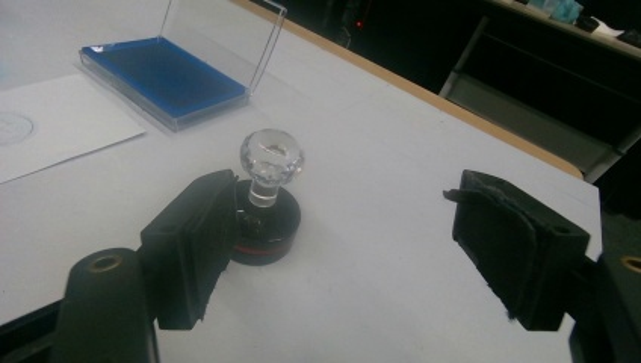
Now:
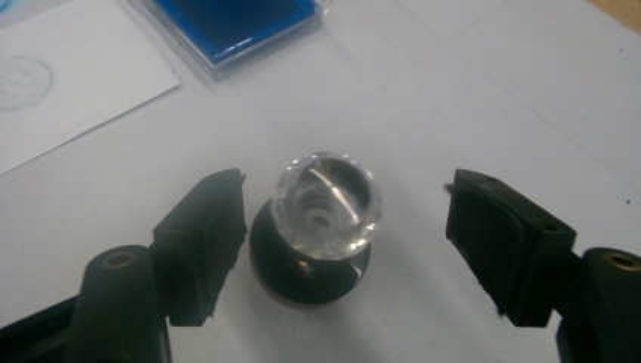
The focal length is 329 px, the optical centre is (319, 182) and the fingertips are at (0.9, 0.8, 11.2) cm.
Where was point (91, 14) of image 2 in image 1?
[67, 89]
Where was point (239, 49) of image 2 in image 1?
[193, 110]
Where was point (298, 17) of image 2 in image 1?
[234, 94]
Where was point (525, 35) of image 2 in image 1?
[386, 113]
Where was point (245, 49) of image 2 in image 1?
[197, 110]
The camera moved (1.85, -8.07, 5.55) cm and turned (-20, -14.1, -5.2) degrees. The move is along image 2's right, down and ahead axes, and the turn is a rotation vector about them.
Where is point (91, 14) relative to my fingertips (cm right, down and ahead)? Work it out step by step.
Same point in image 1: (67, 89)
Lens distortion: small
With the camera's turn undone = (67, 89) rotated by (20, 14.1, 5.2) degrees = (160, -50)
Parallax in x = 160 - 91 = 69 px
Pixels from centre = 160 - 319 = -159 px
Depth = (focal length × move right - pixels from centre × move ahead) / parallax = (329 × 1.85 - (-159) × 5.55) / 69 = (608.65 - (-882.45)) / 69 = 1491.1 / 69 = 21.6 cm
Right of the camera ≈ -15.1 cm
Down from the camera ≈ -11.2 cm
From the fingertips = (right, down, depth) - fingertips = (-15.1, -11.2, 21.6) - (0.9, 0.8, 11.2) = (-16.0, -12.0, 10.4) cm
Is that point where the fingertips would close? no
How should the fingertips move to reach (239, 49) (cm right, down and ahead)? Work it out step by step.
Same point in image 1: (193, 110)
Lens distortion: small
With the camera's turn undone = (193, 110) rotated by (20, 14.1, 5.2) degrees = (281, -26)
Parallax in y = -26 - 49 = -75 px
Pixels from centre = -26 - 182 = -208 px
Depth = (focal length × move down - pixels from centre × move ahead) / parallax = (329 × (-8.07) - (-208) × 5.55) / (-75) = (-2655.03 - (-1154.4)) / (-75) = -1500.63 / (-75) = 20.0 cm
Right of the camera = (x - centre x) × depth / focal length = (239 - 319) × 20.0 / 329 = -4.9 cm
Down from the camera = (y - centre y) × depth / focal length = (49 - 182) × 20.0 / 329 = -8.1 cm
From the fingertips = (right, down, depth) - fingertips = (-4.9, -8.1, 20.0) - (0.9, 0.8, 11.2) = (-5.8, -8.9, 8.8) cm
Is that point where the fingertips would close? no
